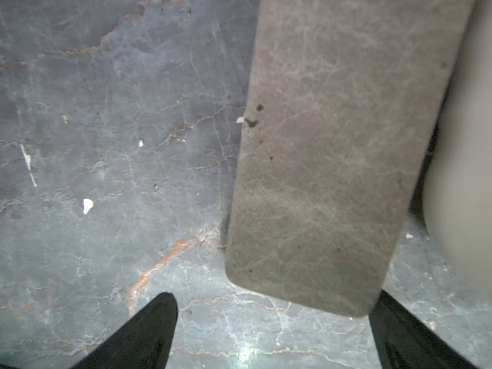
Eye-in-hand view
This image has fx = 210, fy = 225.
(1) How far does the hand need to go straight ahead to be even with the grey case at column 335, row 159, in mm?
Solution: 8
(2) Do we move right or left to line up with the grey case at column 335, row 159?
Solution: right
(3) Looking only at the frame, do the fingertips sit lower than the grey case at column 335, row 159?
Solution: yes
